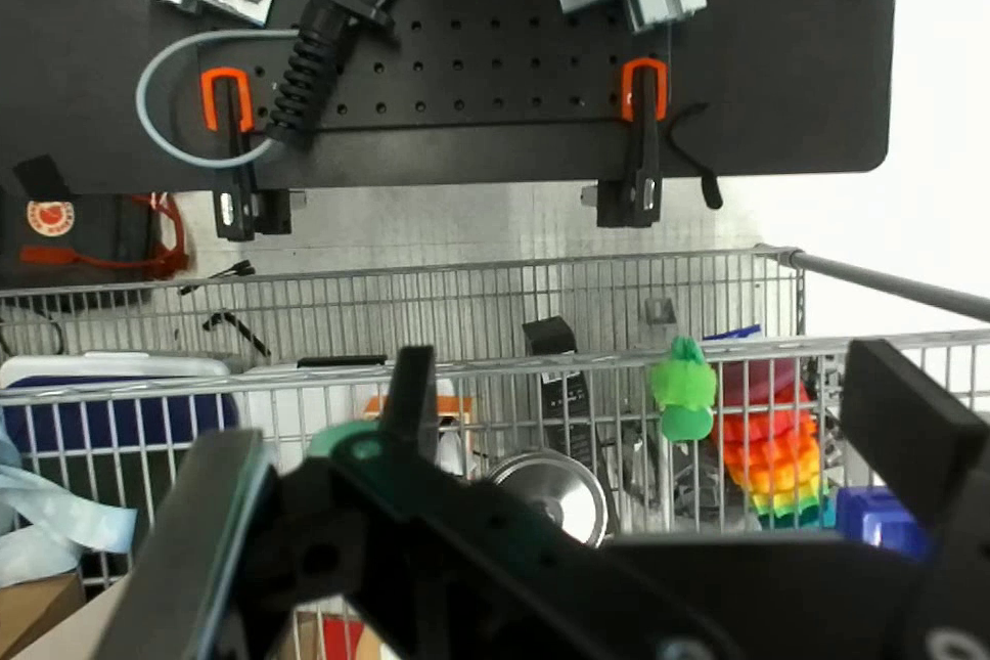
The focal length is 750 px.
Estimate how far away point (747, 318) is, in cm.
123.8
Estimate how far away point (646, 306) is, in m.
1.202
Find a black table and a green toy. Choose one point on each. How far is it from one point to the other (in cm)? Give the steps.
Black table: pixel (467, 152), depth ≈ 51.3 cm
Green toy: pixel (683, 388), depth ≈ 54.1 cm
Gap in the image plane ≈ 22.5 cm
Depth gap = 54.1 - 51.3 = 2.8 cm
Distance = √(gap in the image plane² + depth gap²) = √(22.5² + 2.8²) = 22.7 cm
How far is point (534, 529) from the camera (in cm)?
8.9
